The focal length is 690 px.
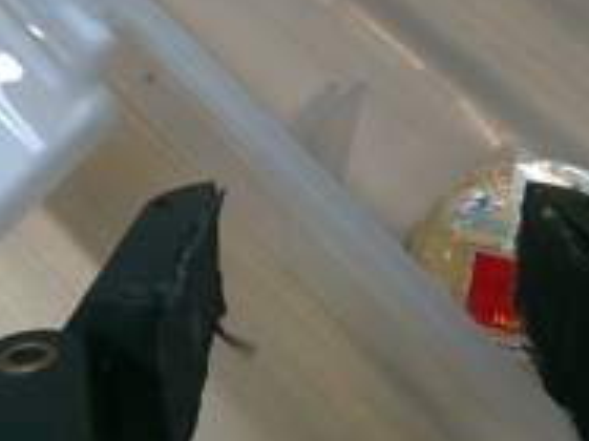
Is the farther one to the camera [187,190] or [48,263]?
[48,263]

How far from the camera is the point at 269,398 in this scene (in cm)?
18.4

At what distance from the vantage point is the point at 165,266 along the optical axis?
0.080m

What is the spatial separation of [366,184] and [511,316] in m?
0.059

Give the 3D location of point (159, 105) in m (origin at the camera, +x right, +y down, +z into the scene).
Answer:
(-0.041, -0.035, 0.206)

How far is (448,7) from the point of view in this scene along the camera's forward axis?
0.216 m

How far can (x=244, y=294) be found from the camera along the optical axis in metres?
0.192

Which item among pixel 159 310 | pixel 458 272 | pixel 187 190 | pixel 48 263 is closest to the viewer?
pixel 159 310

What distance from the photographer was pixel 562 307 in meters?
0.087

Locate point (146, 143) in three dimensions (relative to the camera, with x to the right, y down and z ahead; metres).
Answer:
(-0.044, -0.023, 0.203)

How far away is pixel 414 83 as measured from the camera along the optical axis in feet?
0.687

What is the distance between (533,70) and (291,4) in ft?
0.260

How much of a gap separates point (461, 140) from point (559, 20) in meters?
0.054

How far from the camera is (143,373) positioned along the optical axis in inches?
2.88

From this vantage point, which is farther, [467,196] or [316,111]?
[316,111]

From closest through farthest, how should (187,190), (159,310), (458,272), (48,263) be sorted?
(159,310) < (187,190) < (458,272) < (48,263)

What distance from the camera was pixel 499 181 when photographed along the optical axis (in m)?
0.187

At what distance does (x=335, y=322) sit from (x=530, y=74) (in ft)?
0.325

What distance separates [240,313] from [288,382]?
0.074ft

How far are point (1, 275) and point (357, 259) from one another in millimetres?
99

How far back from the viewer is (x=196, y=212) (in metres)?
0.093

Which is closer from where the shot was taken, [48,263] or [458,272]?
[458,272]

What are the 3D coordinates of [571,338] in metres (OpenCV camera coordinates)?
(0.034, 0.015, 0.085)
